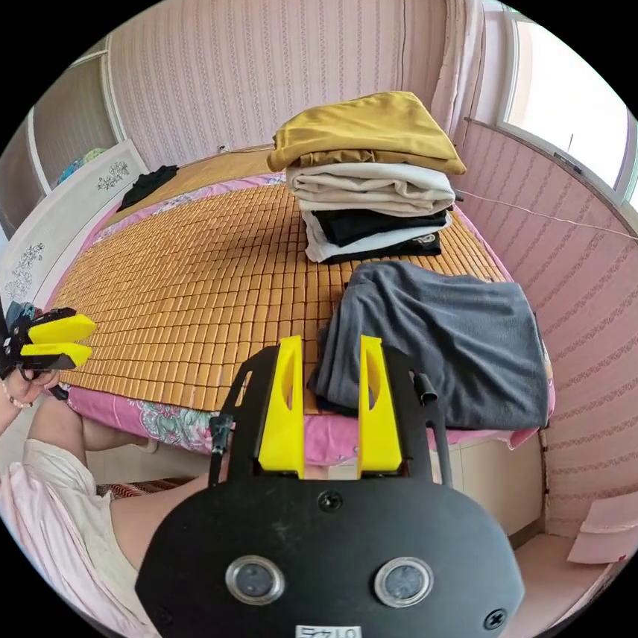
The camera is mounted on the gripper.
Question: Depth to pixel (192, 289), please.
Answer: 44.7 cm

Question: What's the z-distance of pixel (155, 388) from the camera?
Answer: 32.3 cm

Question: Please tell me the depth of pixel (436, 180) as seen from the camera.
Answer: 27.6 cm

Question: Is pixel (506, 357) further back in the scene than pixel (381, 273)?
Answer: no

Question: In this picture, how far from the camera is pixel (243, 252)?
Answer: 50.7 cm

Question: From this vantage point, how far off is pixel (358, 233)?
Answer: 40.3 cm

